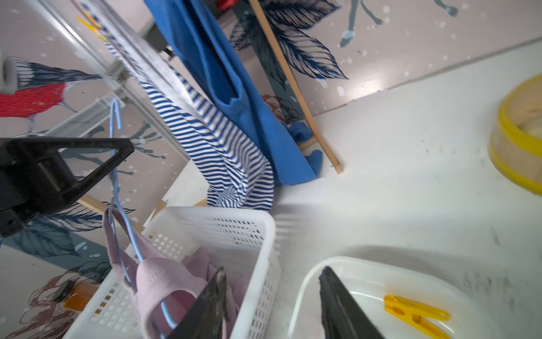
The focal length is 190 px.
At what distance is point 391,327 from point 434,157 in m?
0.247

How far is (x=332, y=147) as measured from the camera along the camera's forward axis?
0.453 m

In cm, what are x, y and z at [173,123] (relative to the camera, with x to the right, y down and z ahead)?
(-20.0, -8.3, 38.7)

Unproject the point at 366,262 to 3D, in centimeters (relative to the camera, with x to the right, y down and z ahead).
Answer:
(10.2, 9.5, 20.5)

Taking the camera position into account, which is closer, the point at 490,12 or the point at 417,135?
the point at 417,135

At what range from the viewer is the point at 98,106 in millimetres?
668

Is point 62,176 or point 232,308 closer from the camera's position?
point 62,176

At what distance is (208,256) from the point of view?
41.1 cm

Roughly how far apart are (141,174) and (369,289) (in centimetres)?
86.4

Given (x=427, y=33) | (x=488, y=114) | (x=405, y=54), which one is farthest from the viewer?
(x=405, y=54)

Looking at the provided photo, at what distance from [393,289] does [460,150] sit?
0.238 m

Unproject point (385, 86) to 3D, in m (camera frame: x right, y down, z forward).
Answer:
(0.317, -0.211, 0.529)

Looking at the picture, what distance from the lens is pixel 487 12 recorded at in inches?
15.47

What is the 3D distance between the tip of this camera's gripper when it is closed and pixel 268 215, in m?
0.172

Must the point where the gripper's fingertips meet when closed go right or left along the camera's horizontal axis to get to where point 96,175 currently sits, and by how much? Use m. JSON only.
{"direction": "left", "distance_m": 0.185}

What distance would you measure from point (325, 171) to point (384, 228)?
0.160 m

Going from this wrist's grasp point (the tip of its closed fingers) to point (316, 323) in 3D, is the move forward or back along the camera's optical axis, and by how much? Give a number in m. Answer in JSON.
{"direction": "forward", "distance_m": 0.137}

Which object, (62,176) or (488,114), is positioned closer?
(62,176)

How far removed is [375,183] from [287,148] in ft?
0.539

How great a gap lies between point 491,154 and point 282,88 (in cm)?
50.2

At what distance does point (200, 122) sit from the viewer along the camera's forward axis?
258 millimetres

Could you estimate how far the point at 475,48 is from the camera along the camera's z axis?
429mm

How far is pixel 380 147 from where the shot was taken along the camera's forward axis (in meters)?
0.382

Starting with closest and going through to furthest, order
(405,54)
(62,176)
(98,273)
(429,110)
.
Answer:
(62,176)
(429,110)
(405,54)
(98,273)

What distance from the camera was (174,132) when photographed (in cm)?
39.7

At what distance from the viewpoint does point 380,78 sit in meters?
0.523

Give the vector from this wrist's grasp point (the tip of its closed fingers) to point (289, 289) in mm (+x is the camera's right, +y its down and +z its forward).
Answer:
(26, 123, 195)
